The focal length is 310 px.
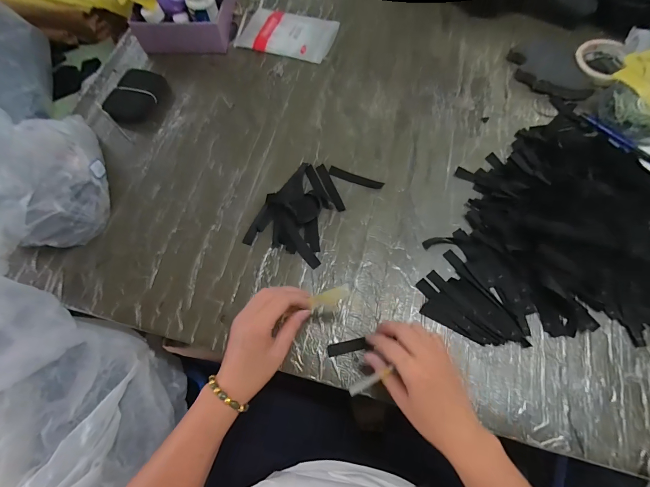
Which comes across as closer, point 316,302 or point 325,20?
point 316,302

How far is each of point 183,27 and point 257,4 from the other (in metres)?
0.191

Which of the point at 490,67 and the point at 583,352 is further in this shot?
the point at 490,67

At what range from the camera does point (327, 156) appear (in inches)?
20.78

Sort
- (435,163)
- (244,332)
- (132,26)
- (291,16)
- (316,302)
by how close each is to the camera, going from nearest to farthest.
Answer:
1. (244,332)
2. (316,302)
3. (435,163)
4. (132,26)
5. (291,16)

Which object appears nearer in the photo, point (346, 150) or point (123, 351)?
point (123, 351)

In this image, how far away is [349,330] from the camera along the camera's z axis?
0.413 meters

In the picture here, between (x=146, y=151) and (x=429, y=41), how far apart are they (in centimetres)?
56.7

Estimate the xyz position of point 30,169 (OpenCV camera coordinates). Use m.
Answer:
(-0.408, -0.102, 0.434)

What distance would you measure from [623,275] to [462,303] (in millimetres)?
211

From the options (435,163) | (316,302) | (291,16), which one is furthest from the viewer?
(291,16)

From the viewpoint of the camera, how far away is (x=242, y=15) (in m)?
0.682

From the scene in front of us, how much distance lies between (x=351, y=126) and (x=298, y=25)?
268 millimetres

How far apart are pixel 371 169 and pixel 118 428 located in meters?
0.510

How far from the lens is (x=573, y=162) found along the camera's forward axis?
0.474 metres

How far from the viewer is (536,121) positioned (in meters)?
0.538

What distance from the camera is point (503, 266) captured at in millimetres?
424

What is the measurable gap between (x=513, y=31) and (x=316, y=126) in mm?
438

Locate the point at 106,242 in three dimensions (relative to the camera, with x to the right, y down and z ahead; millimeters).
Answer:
(-328, 0, 468)

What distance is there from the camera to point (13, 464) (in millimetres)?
355

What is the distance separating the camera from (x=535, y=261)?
1.368 feet

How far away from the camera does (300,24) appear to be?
2.113 ft

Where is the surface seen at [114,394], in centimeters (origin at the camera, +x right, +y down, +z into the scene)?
(-27.6, 19.9, 40.4)
